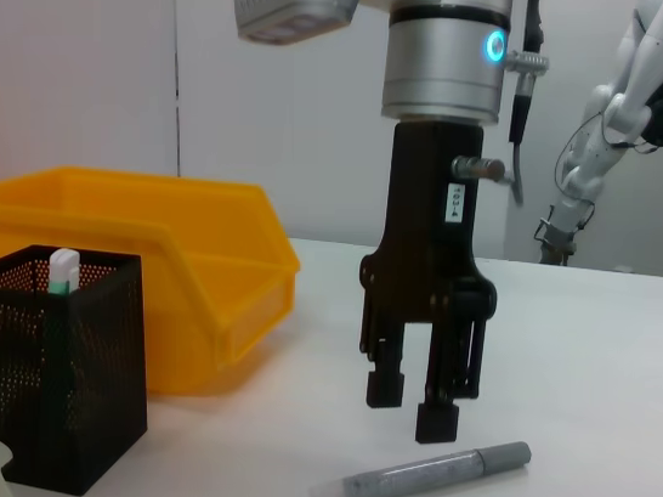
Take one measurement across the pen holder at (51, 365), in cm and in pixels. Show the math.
True span ≈ 13.8 cm
Opposite edges: (43, 247), (52, 489)
Span in the image = √((52 − 43)² + (489 − 247)²) = 242 px
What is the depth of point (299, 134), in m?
0.890
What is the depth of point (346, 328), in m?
0.623
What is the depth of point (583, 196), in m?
1.973
